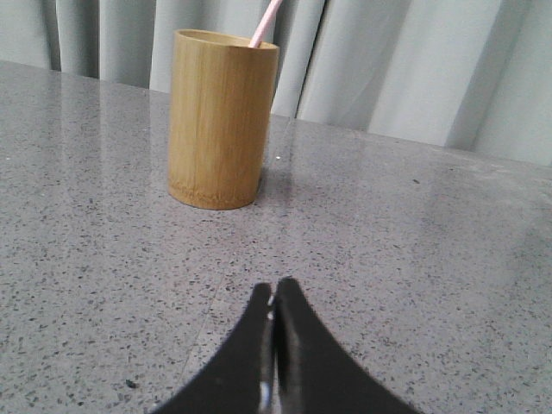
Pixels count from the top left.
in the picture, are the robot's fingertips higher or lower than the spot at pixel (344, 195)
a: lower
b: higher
a
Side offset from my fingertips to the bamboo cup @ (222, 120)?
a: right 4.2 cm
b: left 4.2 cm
b
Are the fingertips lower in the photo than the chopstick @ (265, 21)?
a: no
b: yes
b
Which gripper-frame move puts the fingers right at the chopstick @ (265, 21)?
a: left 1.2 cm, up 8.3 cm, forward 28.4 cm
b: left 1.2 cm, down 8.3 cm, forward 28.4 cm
a
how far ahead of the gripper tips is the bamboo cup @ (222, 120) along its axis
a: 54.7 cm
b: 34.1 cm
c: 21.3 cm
c
